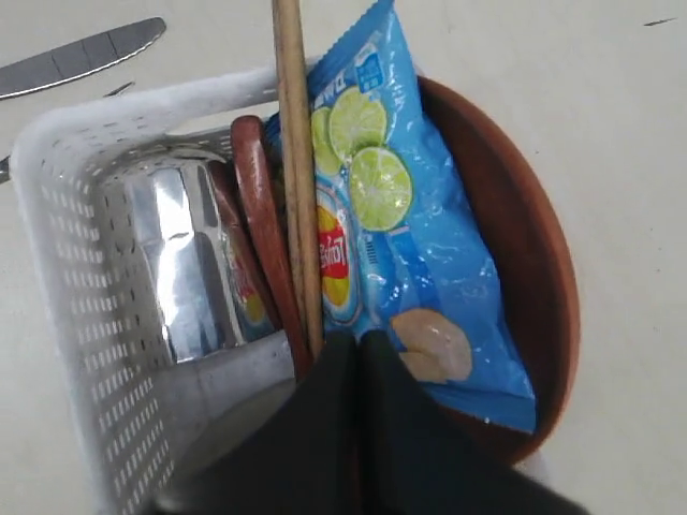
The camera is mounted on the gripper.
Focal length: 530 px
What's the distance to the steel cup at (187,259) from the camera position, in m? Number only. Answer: 0.205
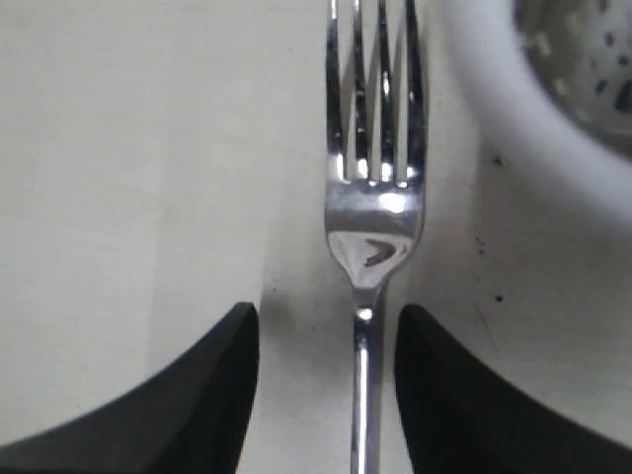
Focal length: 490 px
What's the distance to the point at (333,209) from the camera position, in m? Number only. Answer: 0.128
